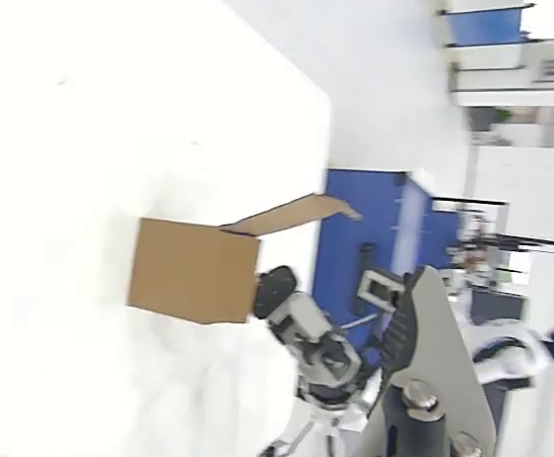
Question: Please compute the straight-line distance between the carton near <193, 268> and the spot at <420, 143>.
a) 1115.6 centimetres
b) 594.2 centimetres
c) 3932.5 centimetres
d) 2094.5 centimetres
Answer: b

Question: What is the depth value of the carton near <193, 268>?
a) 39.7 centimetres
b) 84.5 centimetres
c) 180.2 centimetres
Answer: a

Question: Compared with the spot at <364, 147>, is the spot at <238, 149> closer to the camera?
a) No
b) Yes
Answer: b

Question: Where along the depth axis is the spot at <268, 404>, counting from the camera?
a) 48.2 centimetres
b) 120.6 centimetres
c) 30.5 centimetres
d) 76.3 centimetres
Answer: d

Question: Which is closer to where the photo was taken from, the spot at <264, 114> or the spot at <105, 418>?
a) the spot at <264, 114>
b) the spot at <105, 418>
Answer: b

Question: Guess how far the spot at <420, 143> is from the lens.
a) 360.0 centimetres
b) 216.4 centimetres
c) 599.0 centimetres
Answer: c

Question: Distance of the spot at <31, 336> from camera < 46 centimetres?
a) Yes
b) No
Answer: a

